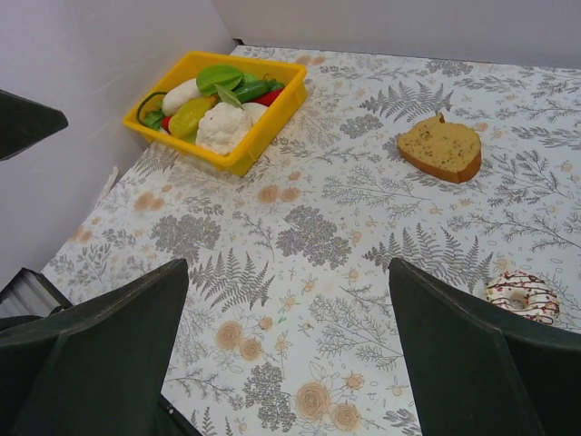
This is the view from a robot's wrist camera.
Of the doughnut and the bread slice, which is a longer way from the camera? bread slice
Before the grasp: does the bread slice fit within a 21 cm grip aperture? yes
